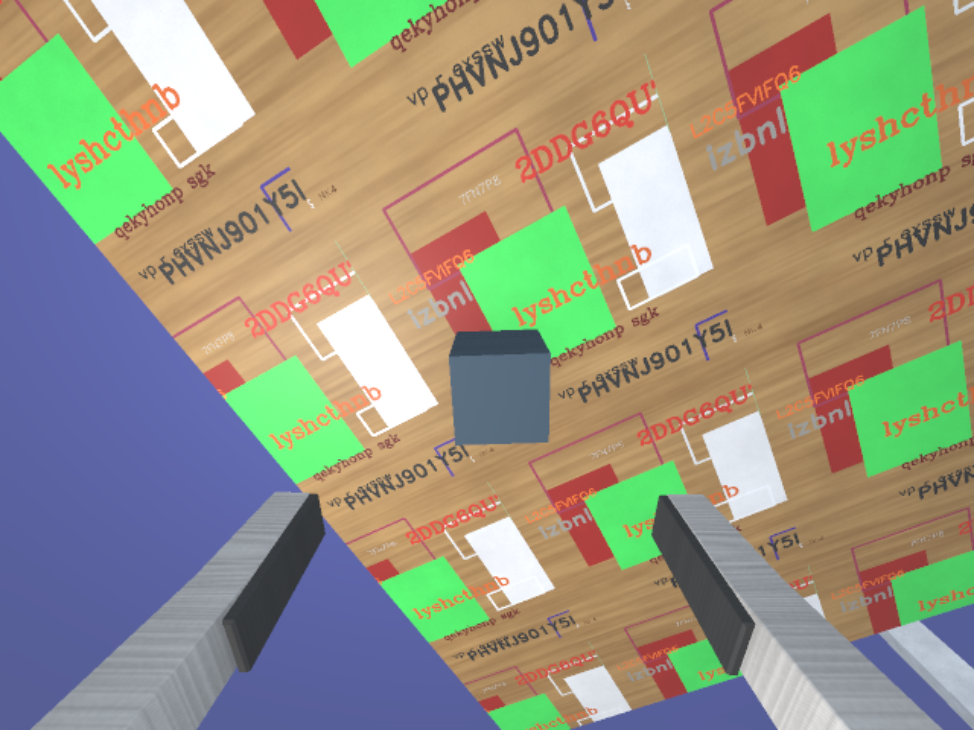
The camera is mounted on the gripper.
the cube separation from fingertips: 100 mm.
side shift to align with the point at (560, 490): Right 55 mm.
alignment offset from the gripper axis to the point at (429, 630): Left 53 mm, down 265 mm.
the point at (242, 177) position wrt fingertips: Left 141 mm, up 102 mm, forward 153 mm.
